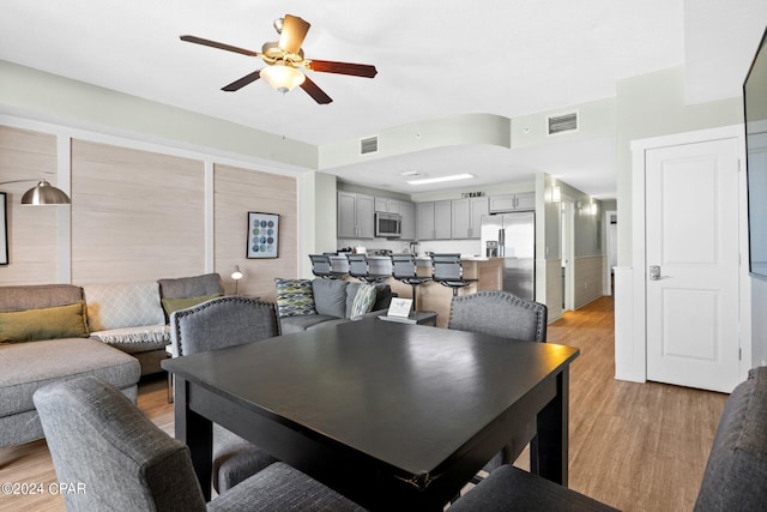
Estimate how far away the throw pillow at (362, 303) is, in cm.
375.8
